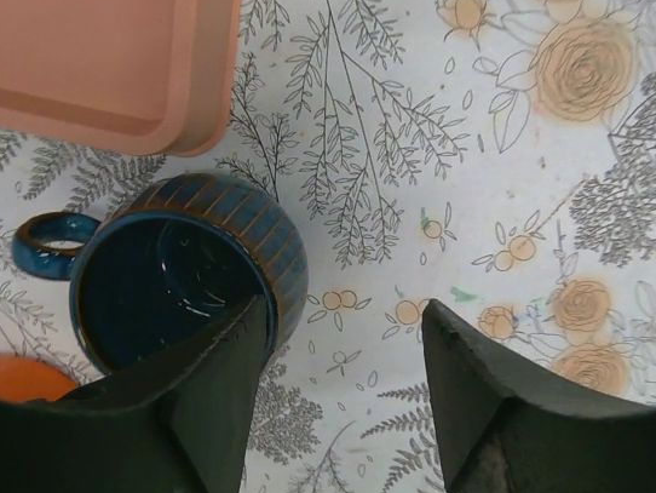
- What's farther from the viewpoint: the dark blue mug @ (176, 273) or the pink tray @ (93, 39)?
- The dark blue mug.
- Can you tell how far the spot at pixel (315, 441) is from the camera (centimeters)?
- 25.5 cm.
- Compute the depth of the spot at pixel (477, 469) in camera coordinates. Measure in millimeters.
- 88 mm.
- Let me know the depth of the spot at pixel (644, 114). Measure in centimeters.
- 18.9 cm.
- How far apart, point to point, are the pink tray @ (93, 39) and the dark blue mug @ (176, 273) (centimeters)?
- 9.8 cm.
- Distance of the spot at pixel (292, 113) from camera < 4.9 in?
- No.
